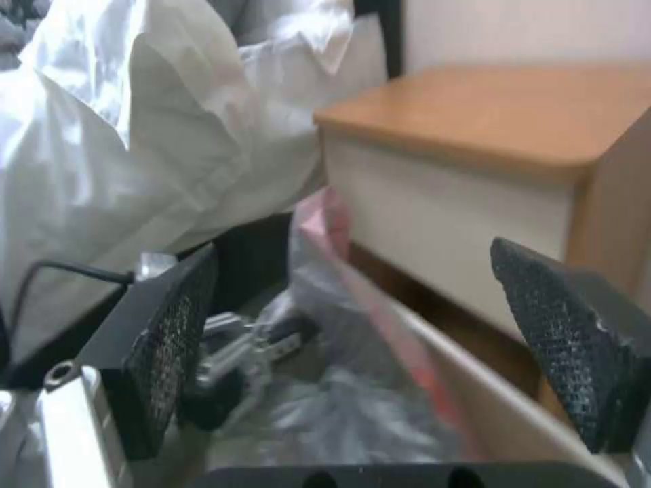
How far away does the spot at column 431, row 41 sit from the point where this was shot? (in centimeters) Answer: 70.1 cm
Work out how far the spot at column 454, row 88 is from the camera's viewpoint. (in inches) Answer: 20.6 in
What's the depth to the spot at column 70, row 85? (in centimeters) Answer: 28.6 cm
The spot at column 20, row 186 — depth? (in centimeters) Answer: 27.6 cm
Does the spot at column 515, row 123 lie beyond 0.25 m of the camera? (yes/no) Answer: yes
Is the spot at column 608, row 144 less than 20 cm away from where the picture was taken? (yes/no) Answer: no
